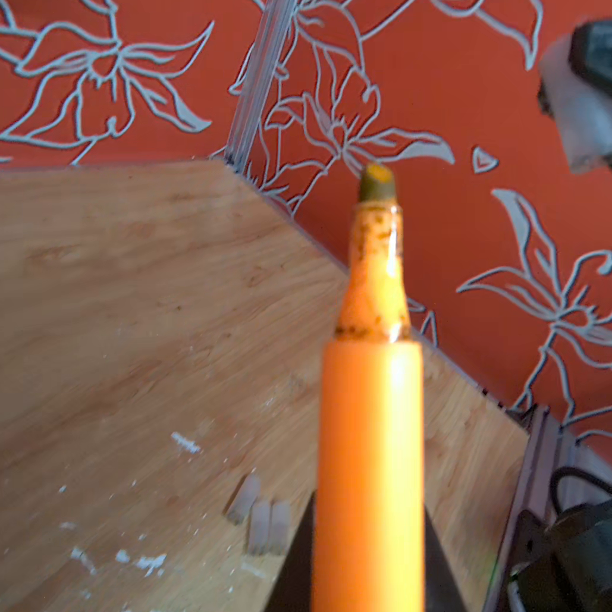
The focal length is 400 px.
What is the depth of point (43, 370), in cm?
35.4
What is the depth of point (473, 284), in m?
0.67
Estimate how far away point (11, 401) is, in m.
0.33
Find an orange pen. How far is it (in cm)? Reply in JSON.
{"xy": [368, 567], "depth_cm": 4.8}
